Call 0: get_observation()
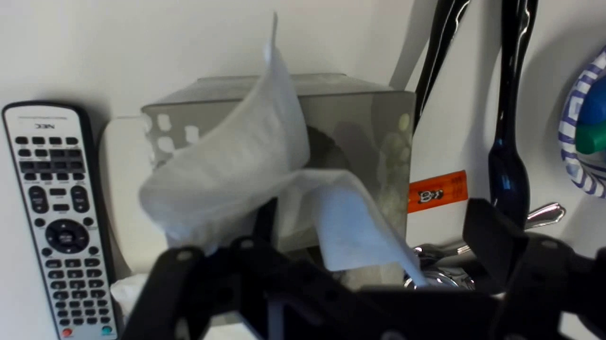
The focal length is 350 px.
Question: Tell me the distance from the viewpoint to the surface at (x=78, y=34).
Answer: 237 millimetres

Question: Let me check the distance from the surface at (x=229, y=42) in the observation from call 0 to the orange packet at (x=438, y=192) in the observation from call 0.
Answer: 216 millimetres

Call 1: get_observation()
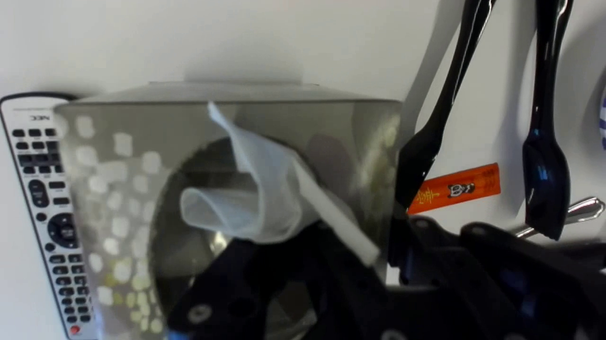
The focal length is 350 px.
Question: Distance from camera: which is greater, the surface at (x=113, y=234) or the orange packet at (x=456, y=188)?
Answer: the orange packet at (x=456, y=188)

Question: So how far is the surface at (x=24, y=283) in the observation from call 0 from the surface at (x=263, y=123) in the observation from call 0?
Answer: 305 millimetres

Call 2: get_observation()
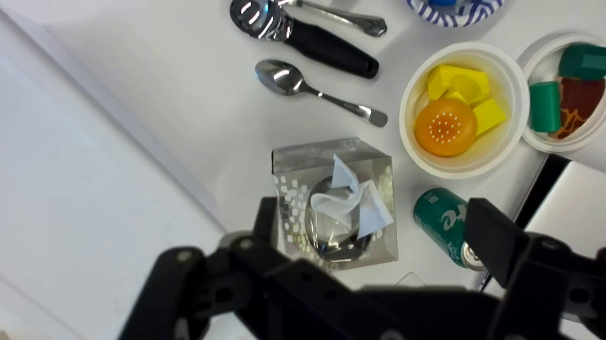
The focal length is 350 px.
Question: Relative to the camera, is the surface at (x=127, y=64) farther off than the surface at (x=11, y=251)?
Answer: yes

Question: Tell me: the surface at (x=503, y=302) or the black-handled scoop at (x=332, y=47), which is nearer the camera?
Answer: the surface at (x=503, y=302)

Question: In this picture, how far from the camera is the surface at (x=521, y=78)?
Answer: 398 millimetres

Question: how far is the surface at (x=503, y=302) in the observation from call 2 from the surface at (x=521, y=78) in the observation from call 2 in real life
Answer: 402 millimetres

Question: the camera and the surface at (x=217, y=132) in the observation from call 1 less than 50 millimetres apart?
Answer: no

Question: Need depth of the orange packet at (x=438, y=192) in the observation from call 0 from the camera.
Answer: 312 millimetres

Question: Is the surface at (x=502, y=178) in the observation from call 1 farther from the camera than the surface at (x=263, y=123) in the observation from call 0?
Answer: yes

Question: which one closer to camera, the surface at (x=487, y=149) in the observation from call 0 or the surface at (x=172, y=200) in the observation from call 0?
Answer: the surface at (x=172, y=200) in the observation from call 0

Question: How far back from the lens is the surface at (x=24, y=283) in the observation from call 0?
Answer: 296 millimetres

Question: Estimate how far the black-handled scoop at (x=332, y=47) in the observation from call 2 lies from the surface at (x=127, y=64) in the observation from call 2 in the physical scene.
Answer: 238 millimetres

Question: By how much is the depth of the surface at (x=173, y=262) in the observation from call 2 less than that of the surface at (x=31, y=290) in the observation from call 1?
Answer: 194 millimetres

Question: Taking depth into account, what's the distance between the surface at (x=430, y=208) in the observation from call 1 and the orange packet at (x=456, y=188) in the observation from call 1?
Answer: 27 millimetres

